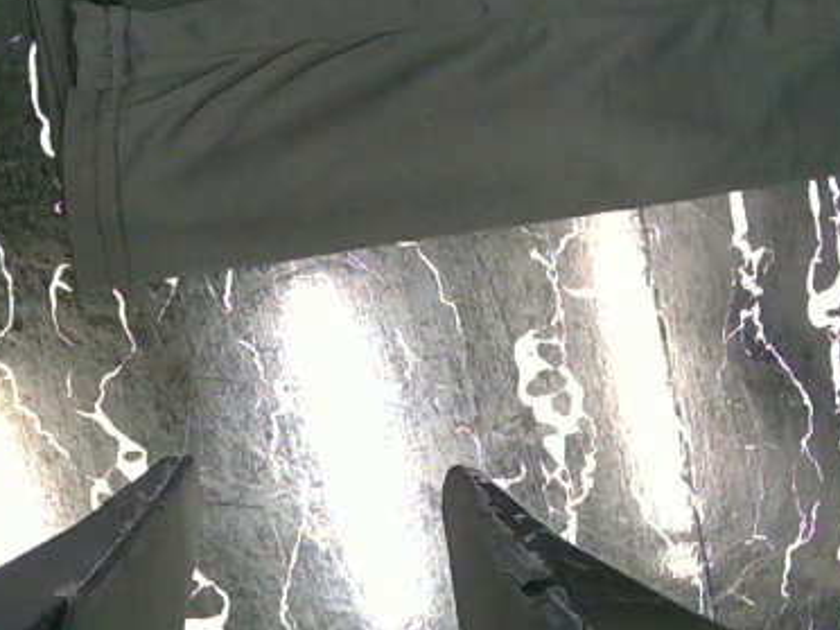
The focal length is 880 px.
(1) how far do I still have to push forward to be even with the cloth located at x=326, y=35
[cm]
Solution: ~21.1 centimeters
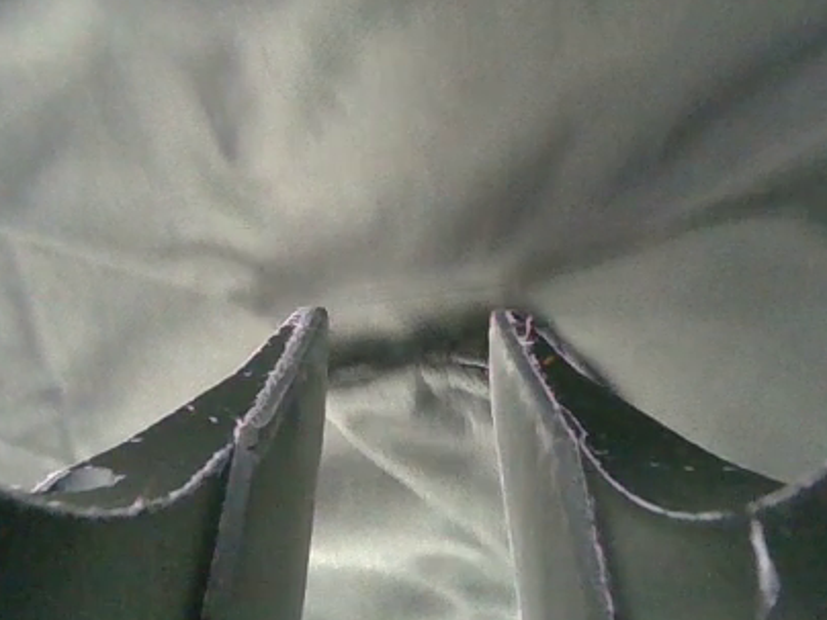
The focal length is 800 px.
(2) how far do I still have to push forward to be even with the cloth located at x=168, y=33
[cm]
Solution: ~6.3 centimeters
